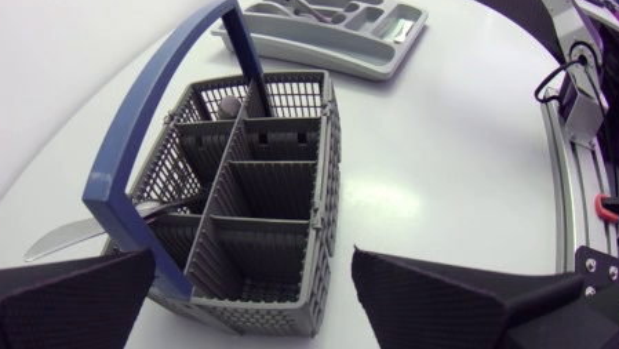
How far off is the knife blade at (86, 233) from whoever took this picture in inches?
It's roughly 5.9 in from the lens.
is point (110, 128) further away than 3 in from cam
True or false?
true
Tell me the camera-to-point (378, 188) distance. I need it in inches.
13.4 in or so.
